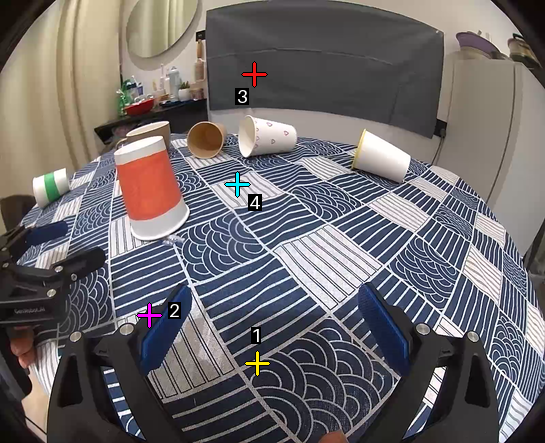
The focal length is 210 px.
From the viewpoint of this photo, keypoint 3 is 79.4 cm away.
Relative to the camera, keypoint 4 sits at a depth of 27.6 cm.
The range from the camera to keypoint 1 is 10.9 cm.
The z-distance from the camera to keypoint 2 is 7.1 cm.
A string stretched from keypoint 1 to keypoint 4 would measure 22.1 cm.
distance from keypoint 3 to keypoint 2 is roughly 104.2 cm
